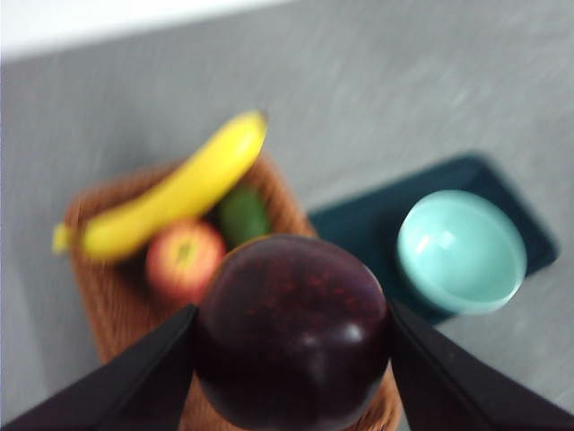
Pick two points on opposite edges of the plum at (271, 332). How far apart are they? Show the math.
Actual span: about 5.1 cm
Opposite edges: (194, 332), (389, 332)
Apparent span = 389 - 194 = 195 px
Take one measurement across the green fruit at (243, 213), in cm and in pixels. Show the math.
Actual span: about 4.6 cm
Opposite edges: (220, 223), (264, 205)
Apparent span = sqrt((264 - 220)^2 + (223 - 205)^2) = 48 px
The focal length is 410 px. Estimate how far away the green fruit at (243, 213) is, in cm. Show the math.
Distance from the camera = focal length * actual span / apparent span = 410 * 4.6 / 48 = 39.3 cm
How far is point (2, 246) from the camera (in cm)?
39.8
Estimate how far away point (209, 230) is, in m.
0.36
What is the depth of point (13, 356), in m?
0.36
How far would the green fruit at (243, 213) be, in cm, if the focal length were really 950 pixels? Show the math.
Distance from the camera = focal length * actual span / apparent span = 950 * 4.6 / 48 = 91.0 cm
